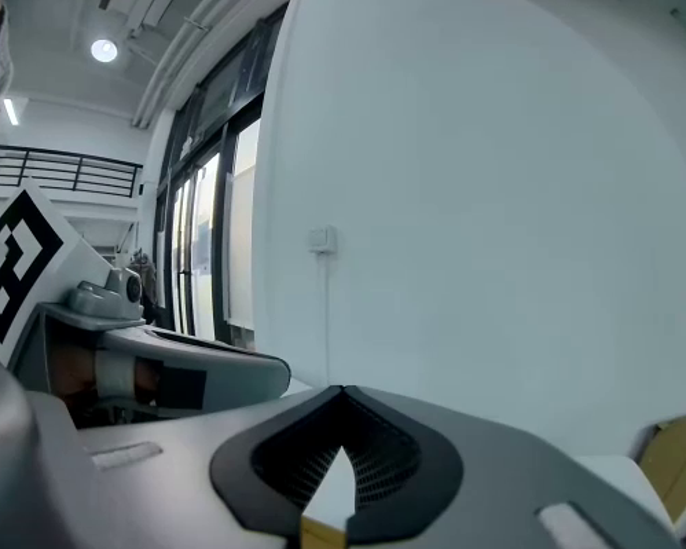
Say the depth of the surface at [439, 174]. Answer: 47.8 cm
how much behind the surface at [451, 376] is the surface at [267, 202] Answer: 33.7 cm
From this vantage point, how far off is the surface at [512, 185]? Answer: 38.7 cm
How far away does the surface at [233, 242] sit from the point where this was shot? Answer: 155.3 cm
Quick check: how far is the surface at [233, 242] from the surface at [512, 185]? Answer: 172.5 cm
